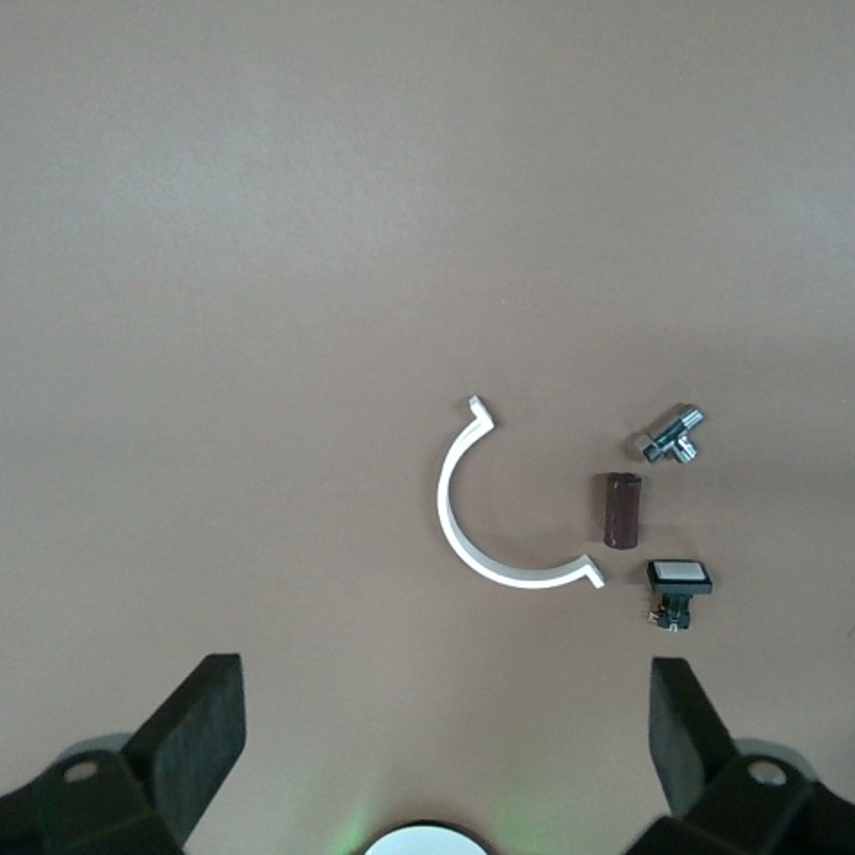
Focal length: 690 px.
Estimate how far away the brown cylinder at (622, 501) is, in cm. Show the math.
Actual size ≈ 6.6 cm
Edges: (620, 549), (624, 473)
Size in pixels = √((624 - 620)² + (549 - 473)²) = 76 px
Depth = focal length × actual size / size in pixels = 690 × 6.6 / 76 = 59.9 cm
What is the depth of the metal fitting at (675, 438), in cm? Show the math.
Actual size ≈ 3.7 cm
Edges: (666, 425), (690, 460)
Size in pixels = √((690 - 666)² + (460 - 425)²) = 42 px
Depth = focal length × actual size / size in pixels = 690 × 3.7 / 42 = 60.8 cm
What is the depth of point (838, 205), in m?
0.543
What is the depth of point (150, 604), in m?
0.637
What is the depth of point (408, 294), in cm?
56.5
